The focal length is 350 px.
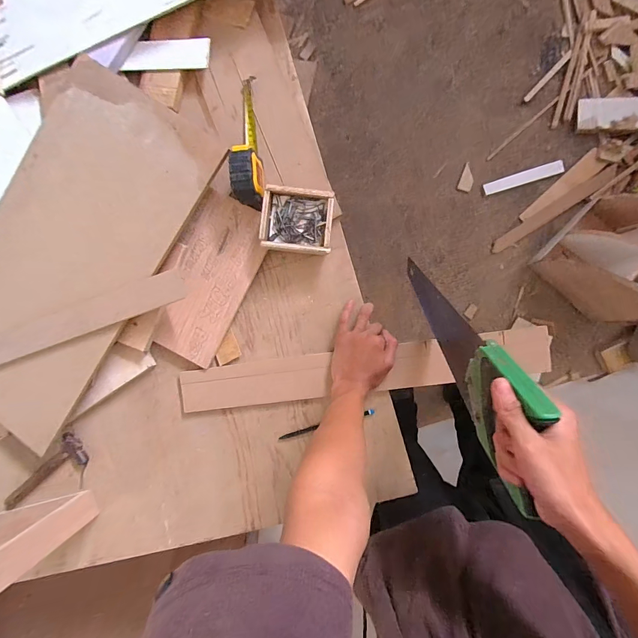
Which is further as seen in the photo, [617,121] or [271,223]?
[617,121]

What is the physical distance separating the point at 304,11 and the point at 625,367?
5.718 feet

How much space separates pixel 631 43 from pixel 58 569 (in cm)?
208.0

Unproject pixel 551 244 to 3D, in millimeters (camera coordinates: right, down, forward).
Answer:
(808, -259, 1202)

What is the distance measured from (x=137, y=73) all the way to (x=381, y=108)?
0.980 metres

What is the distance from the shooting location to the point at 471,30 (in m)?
1.244

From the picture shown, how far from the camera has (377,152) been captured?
130.2 centimetres

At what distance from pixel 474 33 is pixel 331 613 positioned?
168.1 centimetres

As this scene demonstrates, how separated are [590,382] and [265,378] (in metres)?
1.242

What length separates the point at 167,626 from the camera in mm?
195

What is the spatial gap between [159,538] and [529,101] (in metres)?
1.662

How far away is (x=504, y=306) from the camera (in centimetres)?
124.5

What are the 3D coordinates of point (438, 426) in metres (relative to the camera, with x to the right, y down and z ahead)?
(0.425, 0.382, 1.235)

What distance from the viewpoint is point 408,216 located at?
1.300 m

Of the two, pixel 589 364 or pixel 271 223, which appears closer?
pixel 271 223

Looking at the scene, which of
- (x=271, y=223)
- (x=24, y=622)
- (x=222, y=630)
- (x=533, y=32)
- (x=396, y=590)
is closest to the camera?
(x=222, y=630)

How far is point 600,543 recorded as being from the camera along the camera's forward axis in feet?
0.864

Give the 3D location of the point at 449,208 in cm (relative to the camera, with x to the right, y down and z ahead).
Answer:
(47.9, -40.4, 127.1)

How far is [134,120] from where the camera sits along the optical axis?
54.2cm

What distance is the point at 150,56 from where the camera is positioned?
57.6 cm

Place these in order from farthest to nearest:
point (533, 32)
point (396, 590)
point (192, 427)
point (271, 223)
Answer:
1. point (533, 32)
2. point (192, 427)
3. point (271, 223)
4. point (396, 590)

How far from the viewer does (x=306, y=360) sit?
1.919 feet

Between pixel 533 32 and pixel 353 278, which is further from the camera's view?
pixel 533 32
